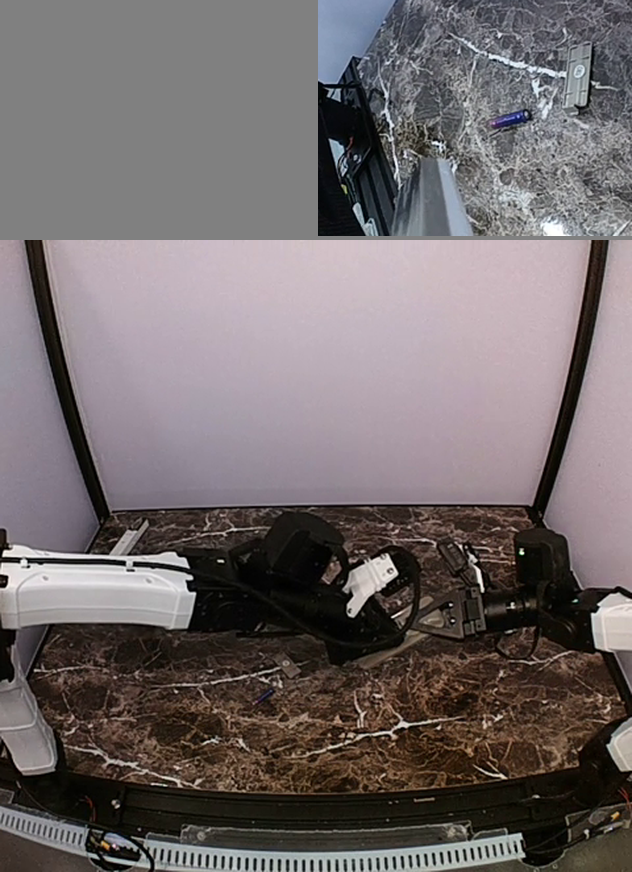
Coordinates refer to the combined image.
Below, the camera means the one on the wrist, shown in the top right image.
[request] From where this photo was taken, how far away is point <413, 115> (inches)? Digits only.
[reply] 20.3
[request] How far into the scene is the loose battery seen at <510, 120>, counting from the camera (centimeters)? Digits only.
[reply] 36.0
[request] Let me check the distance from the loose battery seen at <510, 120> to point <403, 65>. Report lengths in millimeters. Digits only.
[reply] 282
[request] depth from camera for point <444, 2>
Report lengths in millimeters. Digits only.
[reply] 559
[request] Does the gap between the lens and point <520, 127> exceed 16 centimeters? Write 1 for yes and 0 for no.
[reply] 1
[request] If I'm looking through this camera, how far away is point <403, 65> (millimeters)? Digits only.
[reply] 594
